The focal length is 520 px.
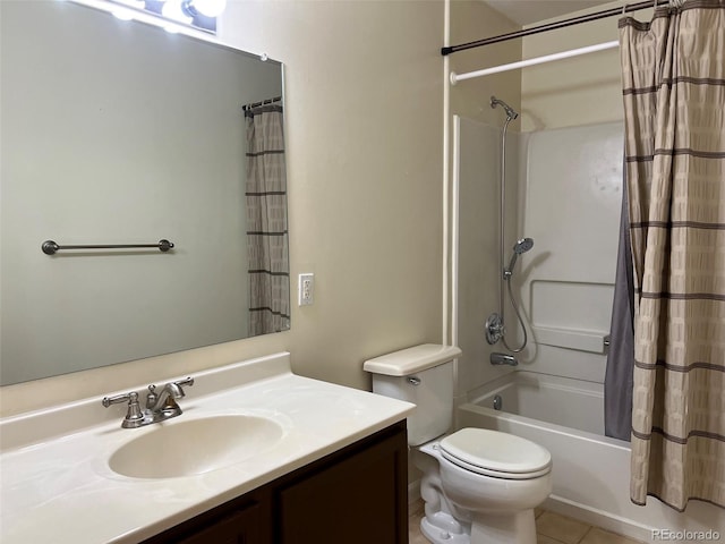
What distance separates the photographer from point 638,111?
1938 millimetres

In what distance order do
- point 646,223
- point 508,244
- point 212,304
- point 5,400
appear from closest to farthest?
point 5,400 → point 212,304 → point 646,223 → point 508,244

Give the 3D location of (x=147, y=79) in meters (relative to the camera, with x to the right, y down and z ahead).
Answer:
(-0.59, -0.53, 1.43)

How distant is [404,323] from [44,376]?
4.80 feet

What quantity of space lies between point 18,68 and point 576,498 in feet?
8.22

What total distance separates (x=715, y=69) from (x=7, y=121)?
2154 millimetres

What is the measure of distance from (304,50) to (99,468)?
56.4 inches

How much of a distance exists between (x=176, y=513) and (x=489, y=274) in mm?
2313

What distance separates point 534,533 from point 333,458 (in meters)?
1.15

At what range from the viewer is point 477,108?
9.07 feet

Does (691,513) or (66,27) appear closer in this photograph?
(66,27)

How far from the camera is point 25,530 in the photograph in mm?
855

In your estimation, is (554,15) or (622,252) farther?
(554,15)

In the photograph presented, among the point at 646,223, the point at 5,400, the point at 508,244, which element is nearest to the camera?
the point at 5,400

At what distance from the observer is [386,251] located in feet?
7.29

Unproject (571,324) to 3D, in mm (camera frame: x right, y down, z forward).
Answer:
(1219, 307, 3039)

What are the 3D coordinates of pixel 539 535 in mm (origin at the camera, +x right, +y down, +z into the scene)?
(744, 1106, 2188)

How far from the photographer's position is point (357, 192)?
6.75ft

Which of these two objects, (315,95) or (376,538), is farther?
(315,95)

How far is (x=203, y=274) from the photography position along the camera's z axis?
158cm

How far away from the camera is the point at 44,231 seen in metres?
1.24

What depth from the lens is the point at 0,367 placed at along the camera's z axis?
3.83 feet

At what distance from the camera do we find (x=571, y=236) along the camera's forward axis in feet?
9.89
